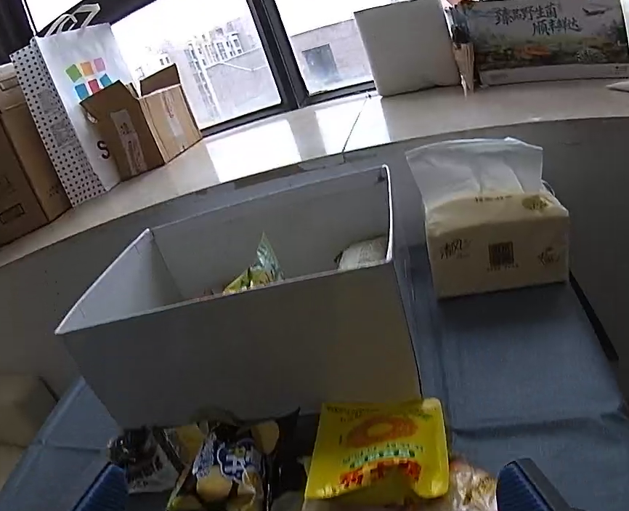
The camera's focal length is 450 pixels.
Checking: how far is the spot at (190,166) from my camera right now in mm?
About 747 mm.
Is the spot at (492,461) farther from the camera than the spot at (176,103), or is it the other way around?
My answer is the spot at (176,103).
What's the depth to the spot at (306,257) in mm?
I'd say 492 mm.
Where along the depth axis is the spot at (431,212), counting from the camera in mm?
It's roughly 408 mm from the lens.
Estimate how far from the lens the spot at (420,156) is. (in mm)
Estimated at 413 mm.
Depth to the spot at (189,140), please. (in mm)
I'd say 1013 mm.
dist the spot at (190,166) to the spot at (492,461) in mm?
That's roughly 663 mm.
